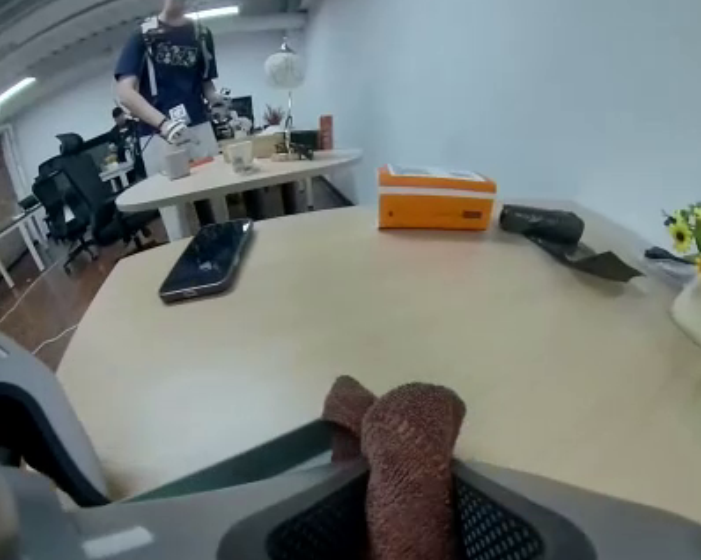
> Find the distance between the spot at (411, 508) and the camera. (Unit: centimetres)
I'd estimate 6.4 centimetres.
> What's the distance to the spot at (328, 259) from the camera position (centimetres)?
Its depth is about 30.0 centimetres.
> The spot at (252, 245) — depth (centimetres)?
About 34.9 centimetres from the camera.
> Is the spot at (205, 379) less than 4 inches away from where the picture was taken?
no
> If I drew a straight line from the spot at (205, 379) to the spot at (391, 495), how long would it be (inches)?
Straight line: 6.2 inches.
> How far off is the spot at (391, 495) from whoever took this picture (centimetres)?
It's about 6.8 centimetres away.
